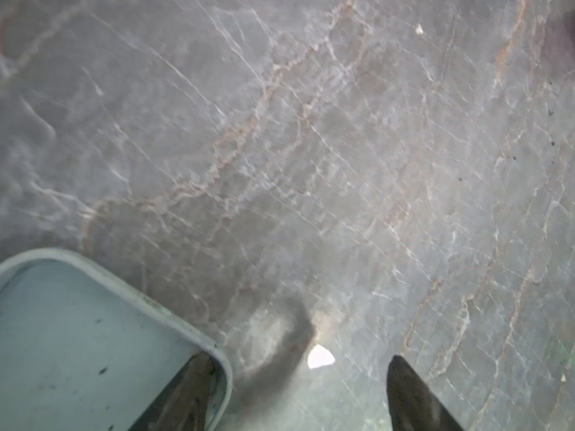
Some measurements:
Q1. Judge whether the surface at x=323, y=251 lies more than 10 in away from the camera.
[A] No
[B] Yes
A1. [A]

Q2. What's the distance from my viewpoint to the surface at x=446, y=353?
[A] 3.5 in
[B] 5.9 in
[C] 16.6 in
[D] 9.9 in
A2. [B]

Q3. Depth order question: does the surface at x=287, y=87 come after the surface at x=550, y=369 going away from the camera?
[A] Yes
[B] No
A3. [B]

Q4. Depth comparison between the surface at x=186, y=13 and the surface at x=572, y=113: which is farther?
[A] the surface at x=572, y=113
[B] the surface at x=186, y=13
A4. [A]

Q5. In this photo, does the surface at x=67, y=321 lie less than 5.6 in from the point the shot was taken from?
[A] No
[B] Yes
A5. [B]

